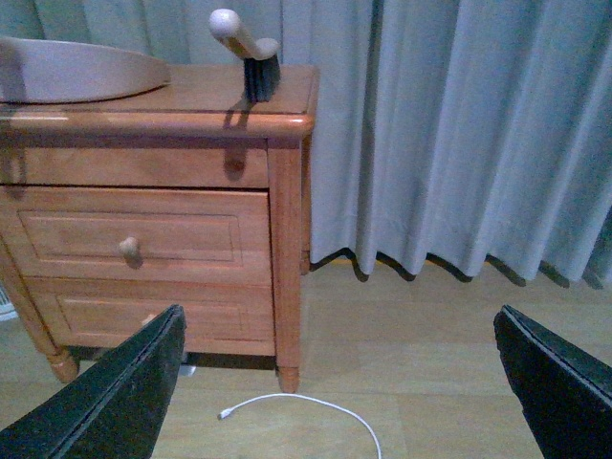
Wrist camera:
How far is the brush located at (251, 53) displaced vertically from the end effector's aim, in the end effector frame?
3.4 centimeters up.
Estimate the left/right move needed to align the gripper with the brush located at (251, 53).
6.8 centimeters to the left.
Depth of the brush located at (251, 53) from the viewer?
~40.9 centimeters.
